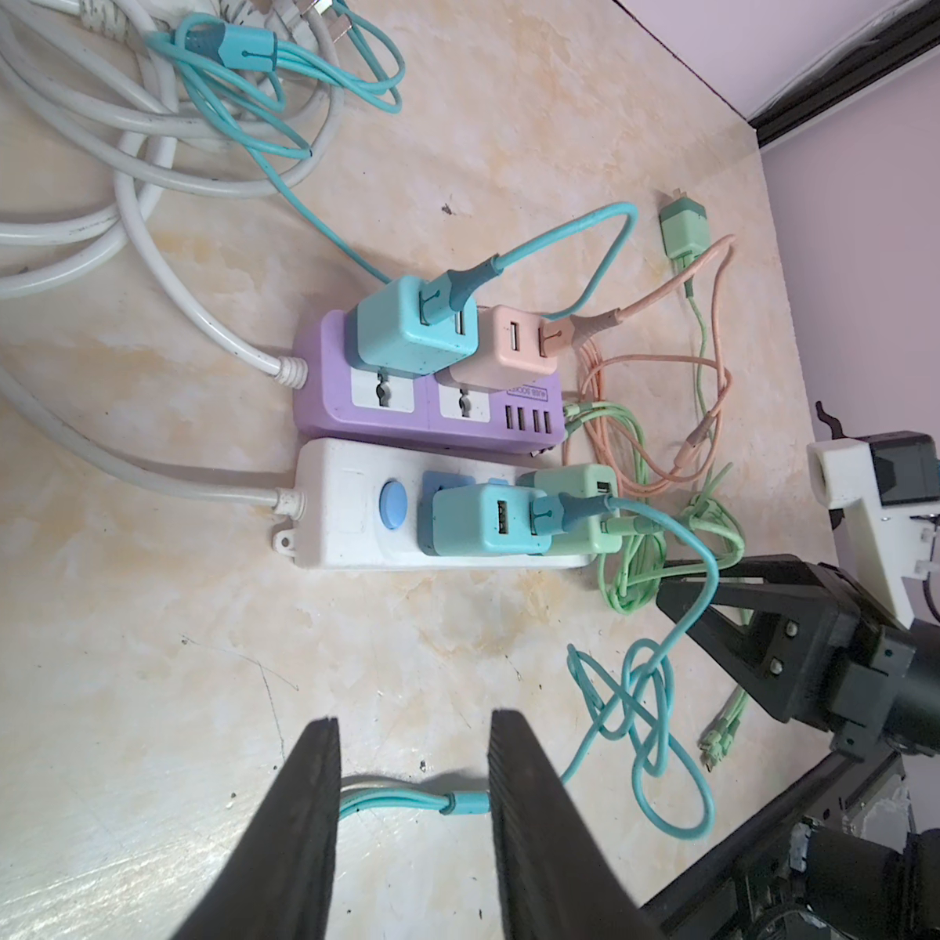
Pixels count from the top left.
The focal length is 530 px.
### In the frame, are the jaws right or left of the white power strip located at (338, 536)?
[A] left [B] right
[B]

### Based on the image, should the gripper go left or right to retreat from the teal plug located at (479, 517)?
[A] left [B] right
[A]

### If the gripper's fingertips can travel only 30 centimetres, is the round blue switch out of reach?
[A] Yes [B] No
[B]

### Would the fingertips overshoot the teal plug if the gripper advanced 20 centimetres?
[A] Yes [B] No
[A]

### Hey, if I nudge the gripper 9 centimetres forward, are the fingertips going to end up past the white power strip?
[A] No [B] Yes
[A]

